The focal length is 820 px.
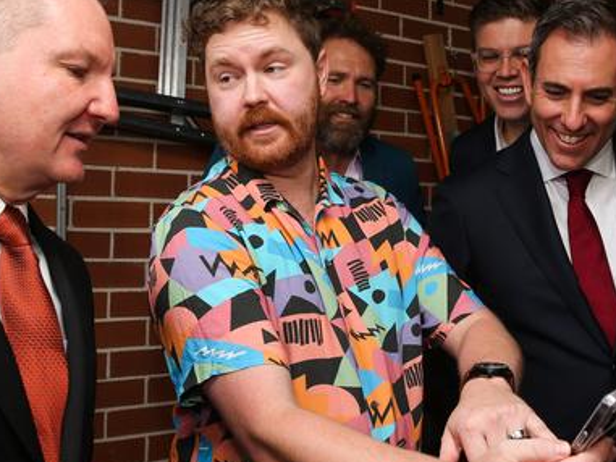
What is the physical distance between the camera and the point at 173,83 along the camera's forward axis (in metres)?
2.43

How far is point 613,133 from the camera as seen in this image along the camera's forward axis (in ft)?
6.73

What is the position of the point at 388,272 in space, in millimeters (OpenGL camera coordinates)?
(142, -72, -1442)

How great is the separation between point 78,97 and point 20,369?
379mm

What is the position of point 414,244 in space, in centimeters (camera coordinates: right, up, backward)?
(20, -3, -153)

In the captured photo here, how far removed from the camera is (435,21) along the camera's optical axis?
3200mm

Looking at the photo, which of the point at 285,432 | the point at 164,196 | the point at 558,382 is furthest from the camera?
the point at 164,196

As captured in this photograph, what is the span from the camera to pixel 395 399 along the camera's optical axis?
133cm

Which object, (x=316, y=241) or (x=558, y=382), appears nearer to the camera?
(x=316, y=241)

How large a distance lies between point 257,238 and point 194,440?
334 millimetres

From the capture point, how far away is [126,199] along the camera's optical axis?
240cm

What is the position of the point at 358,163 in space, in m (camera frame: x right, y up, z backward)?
(0.16, 0.21, -2.61)

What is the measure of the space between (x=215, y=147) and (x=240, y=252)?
3.93ft

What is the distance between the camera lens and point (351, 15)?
2646mm

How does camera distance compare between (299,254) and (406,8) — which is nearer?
(299,254)

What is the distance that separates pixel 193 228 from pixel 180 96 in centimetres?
128

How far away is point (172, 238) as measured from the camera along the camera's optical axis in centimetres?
124

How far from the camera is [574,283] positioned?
5.81 ft

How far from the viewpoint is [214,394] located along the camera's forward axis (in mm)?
1163

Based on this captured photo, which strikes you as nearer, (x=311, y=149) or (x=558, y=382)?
(x=311, y=149)

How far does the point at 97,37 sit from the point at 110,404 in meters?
1.46

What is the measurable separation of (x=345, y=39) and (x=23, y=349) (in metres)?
1.77

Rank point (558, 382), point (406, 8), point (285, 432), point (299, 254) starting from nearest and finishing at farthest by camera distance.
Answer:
point (285, 432)
point (299, 254)
point (558, 382)
point (406, 8)
